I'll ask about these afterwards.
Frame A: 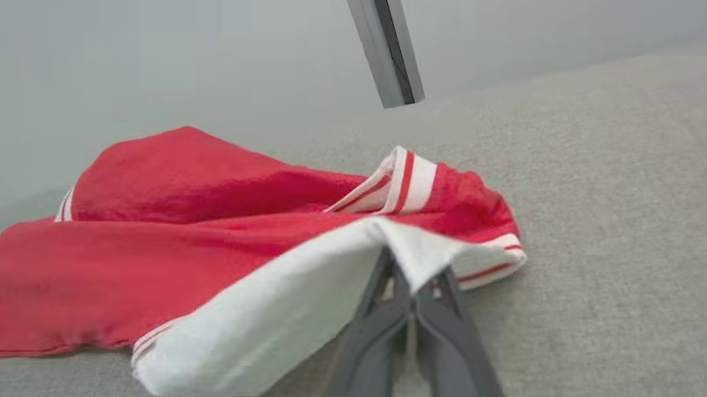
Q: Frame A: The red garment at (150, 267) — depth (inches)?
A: 8
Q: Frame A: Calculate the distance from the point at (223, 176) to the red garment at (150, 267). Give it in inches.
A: 2
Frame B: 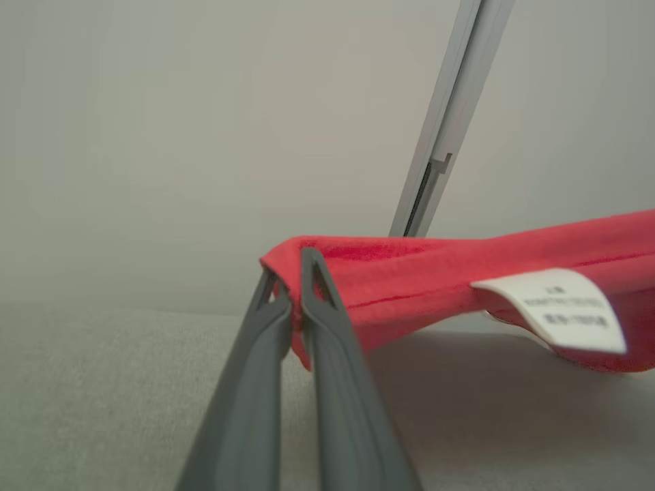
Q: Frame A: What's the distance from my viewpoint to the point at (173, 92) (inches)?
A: 30
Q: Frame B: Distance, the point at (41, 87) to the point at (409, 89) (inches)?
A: 18
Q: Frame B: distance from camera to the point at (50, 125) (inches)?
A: 16
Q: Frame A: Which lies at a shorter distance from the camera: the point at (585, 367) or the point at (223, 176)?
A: point at (585, 367)
